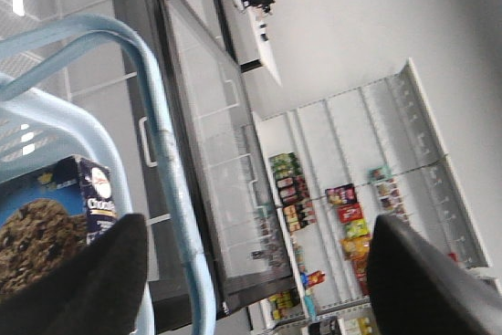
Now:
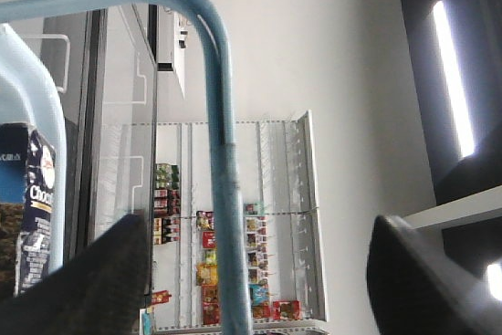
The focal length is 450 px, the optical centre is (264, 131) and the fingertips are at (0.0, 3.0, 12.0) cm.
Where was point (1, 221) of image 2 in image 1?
[74, 229]
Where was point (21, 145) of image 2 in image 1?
[74, 172]
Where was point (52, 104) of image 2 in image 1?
[100, 135]
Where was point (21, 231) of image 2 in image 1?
[88, 233]
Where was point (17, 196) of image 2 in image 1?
[80, 209]
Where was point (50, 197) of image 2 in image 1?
[109, 204]
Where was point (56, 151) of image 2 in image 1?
[110, 169]
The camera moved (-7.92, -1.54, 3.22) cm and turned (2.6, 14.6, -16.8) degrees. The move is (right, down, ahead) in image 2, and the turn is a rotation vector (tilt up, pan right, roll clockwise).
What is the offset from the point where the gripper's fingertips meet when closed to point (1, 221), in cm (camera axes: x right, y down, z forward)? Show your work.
In image 1: (74, 229)
Lens distortion: small
Without the rotation = (74, 229) rotated by (-2.6, -14.6, 16.8) degrees = (-111, 180)
Disparity in x = -111 - 1 = -112 px
Pixels from centre = -111 - 264 = -375 px
Depth = (focal length * move right - pixels from centre * move ahead) / disparity = (450 * (-7.92) - (-375) * 3.22) / (-112) = (-3564 - (-1207.5)) / (-112) = -2356.5 / (-112) = 21.0 cm
Right of the camera ~ -12.1 cm
Down from the camera ~ 4.1 cm
From the fingertips = (right, down, depth) - fingertips = (-12.1, 4.1, 21.0) - (0.0, 3.0, 12.0) = (-12.1, 1.1, 9.0) cm
Between the fingers? no
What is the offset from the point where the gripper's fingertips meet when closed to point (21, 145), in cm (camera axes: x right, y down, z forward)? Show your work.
In image 1: (74, 172)
Lens distortion: small
Without the rotation = (74, 172) rotated by (-2.6, -14.6, 16.8) degrees = (-88, 116)
Disparity in x = -88 - 21 = -109 px
Pixels from centre = -88 - 264 = -352 px
Depth = (focal length * move right - pixels from centre * move ahead) / disparity = (450 * (-7.92) - (-352) * 3.22) / (-109) = (-3564 - (-1133.44)) / (-109) = -2430.56 / (-109) = 22.3 cm
Right of the camera = (x - centre x) * depth / focal length = (21 - 264) * 22.3 / 450 = -12.0 cm
Down from the camera = (y - centre y) * depth / focal length = (145 - 131) * 22.3 / 450 = 0.7 cm
From the fingertips = (right, down, depth) - fingertips = (-12.0, 0.7, 22.3) - (0.0, 3.0, 12.0) = (-12.0, -2.3, 10.3) cm
Between the fingers? no
